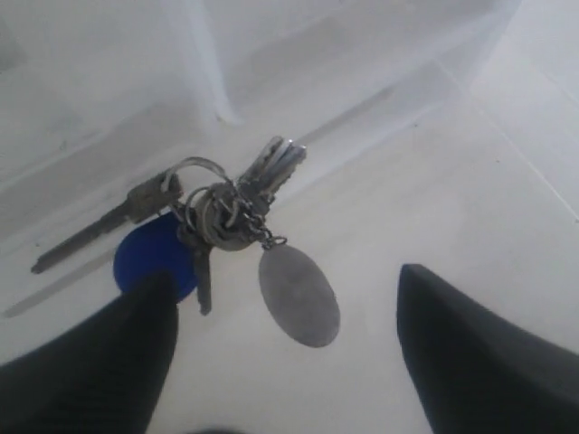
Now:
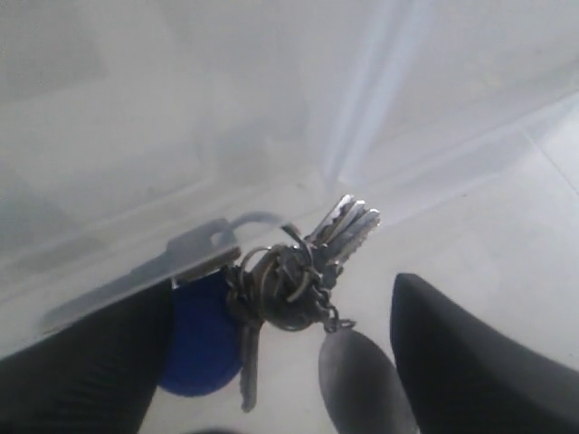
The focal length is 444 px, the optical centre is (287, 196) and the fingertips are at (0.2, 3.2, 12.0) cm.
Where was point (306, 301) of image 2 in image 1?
[242, 226]
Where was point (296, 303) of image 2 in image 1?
[233, 227]
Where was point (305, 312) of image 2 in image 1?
[243, 234]
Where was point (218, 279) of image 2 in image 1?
[170, 217]
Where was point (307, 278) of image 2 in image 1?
[236, 206]
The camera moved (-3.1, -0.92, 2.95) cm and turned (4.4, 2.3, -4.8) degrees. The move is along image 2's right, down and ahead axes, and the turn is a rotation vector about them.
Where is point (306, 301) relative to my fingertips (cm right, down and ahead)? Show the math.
Match in image 1: (242, 226)
Lens distortion: small
Corrected for the turn = (242, 226) rotated by (-4.4, -2.3, 4.8) degrees = (220, 256)
Shift in x = 220 - 306 = -86 px
Pixels from centre = 220 - 287 = -67 px
Depth = (focal length * move right - pixels from centre * move ahead) / shift = (444 * (-3.1) - (-67) * 2.95) / (-86) = (-1376.4 - (-197.65)) / (-86) = -1178.75 / (-86) = 13.7 cm
Right of the camera = (x - centre x) * depth / focal length = (306 - 287) * 13.7 / 444 = 0.6 cm
Down from the camera = (y - centre y) * depth / focal length = (301 - 196) * 13.7 / 444 = 3.2 cm
From the fingertips = (right, down, depth) - fingertips = (0.6, 3.2, 13.7) - (0.2, 3.2, 12.0) = (0.4, 0.0, 1.7) cm
Between the fingers? no
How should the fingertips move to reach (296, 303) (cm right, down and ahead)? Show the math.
Match in image 1: (233, 227)
Lens distortion: small
Corrected for the turn = (233, 227) rotated by (-4.4, -2.3, 4.8) degrees = (210, 256)
Shift in x = 210 - 296 = -86 px
Pixels from centre = 210 - 287 = -77 px
Depth = (focal length * move right - pixels from centre * move ahead) / shift = (444 * (-3.1) - (-77) * 2.95) / (-86) = (-1376.4 - (-227.15)) / (-86) = -1149.25 / (-86) = 13.4 cm
Right of the camera = (x - centre x) * depth / focal length = (296 - 287) * 13.4 / 444 = 0.3 cm
Down from the camera = (y - centre y) * depth / focal length = (303 - 196) * 13.4 / 444 = 3.2 cm
From the fingertips = (right, down, depth) - fingertips = (0.3, 3.2, 13.4) - (0.2, 3.2, 12.0) = (0.1, 0.0, 1.4) cm
Between the fingers? maybe
